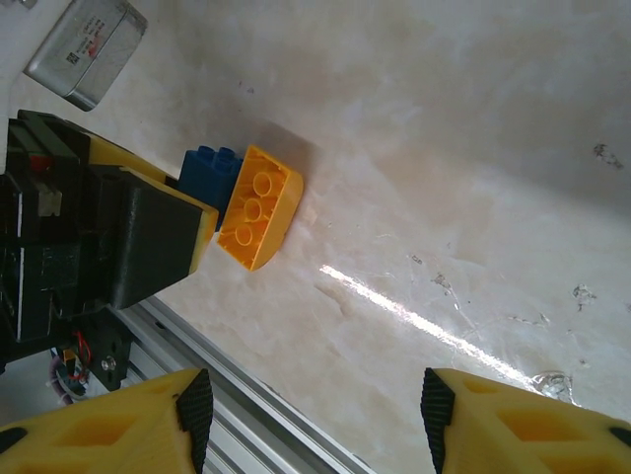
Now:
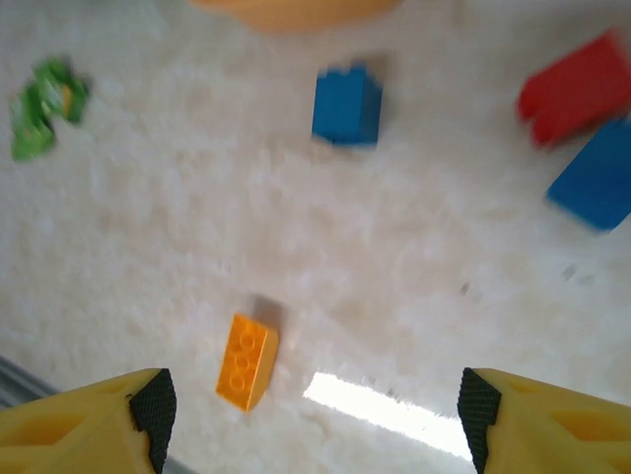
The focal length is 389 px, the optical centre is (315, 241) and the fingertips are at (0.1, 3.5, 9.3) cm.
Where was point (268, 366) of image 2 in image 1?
[285, 220]
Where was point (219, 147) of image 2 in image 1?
out of view
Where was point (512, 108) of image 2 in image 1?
out of view
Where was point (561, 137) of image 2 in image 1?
out of view
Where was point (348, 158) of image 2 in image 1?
out of view
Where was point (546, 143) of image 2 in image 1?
out of view
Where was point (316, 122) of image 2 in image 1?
out of view
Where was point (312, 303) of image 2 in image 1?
[355, 146]
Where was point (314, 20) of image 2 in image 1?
out of view
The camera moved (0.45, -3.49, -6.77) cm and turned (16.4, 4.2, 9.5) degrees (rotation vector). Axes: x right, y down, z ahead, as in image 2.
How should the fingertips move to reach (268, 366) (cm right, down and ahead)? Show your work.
Same point in image 1: (285, 220)
Lens distortion: small
Without the rotation = (285, 220) rotated by (-16.4, -4.2, -9.5) degrees = (261, 341)
Disparity in y = 341 - 366 = -25 px
Pixels from centre = 341 - 241 = 100 px
Depth = (focal length × move down - pixels from centre × move ahead) / disparity = (389 × (-3.49) - 100 × (-6.77)) / (-25) = (-1357.61 - (-677)) / (-25) = -680.61 / (-25) = 27.2 cm
Right of the camera = (x - centre x) × depth / focal length = (268 - 315) × 27.2 / 389 = -3.3 cm
Down from the camera = (y - centre y) × depth / focal length = (366 - 241) × 27.2 / 389 = 8.7 cm
From the fingertips = (right, down, depth) - fingertips = (-3.3, 8.7, 27.2) - (0.1, 3.5, 9.3) = (-3.4, 5.2, 17.9) cm
Would the fingertips close on that exact spot? no
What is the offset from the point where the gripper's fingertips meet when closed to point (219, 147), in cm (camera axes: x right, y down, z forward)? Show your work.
Same point in image 1: out of view, so can't triangulate
Depth by eye ≈ 31.5 cm
Right of the camera = (x - centre x) × depth / focal length = (219 - 315) × 31.5 / 389 = -7.8 cm
Down from the camera = (y - centre y) × depth / focal length = (147 - 241) × 31.5 / 389 = -7.6 cm
From the fingertips = (right, down, depth) - fingertips = (-7.8, -7.6, 31.5) - (0.1, 3.5, 9.3) = (-7.9, -11.1, 22.2) cm
Would the fingertips close on that exact spot? no
